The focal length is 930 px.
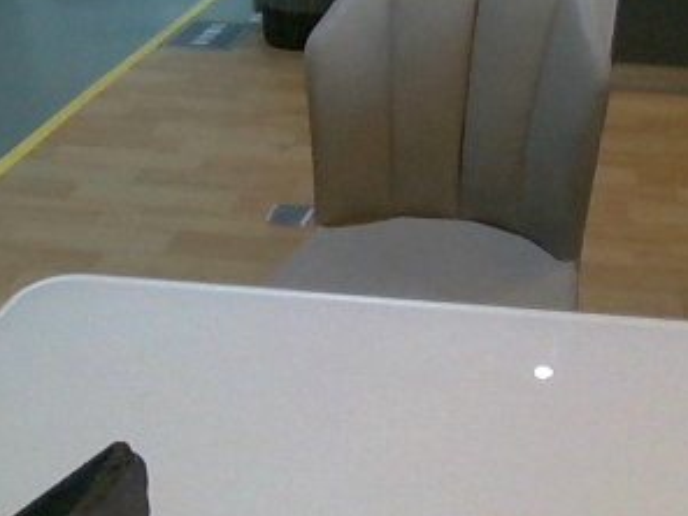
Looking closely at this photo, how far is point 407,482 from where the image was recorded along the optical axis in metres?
0.610

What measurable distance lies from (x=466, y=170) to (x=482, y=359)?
2.747ft

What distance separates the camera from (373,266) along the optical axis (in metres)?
1.460

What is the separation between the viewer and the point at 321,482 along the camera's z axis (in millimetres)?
615

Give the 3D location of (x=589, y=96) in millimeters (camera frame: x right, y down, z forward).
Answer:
(352, -231, 1306)

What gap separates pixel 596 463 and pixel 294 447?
208 mm

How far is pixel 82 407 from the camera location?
697 mm

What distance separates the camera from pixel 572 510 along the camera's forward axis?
0.576m

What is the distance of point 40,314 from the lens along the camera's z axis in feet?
2.675

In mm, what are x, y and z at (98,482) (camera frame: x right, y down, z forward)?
(-24, 22, 92)

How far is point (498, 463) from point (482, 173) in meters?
0.942

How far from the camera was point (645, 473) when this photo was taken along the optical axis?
60.3 centimetres

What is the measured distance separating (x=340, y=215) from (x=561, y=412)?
950 mm

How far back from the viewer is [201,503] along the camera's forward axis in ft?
1.981

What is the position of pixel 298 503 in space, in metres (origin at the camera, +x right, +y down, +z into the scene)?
(-0.028, 0.158, 0.598)

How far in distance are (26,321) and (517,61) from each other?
0.854 metres

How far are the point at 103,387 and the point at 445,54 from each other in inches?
35.44

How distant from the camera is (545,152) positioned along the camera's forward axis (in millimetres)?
1405
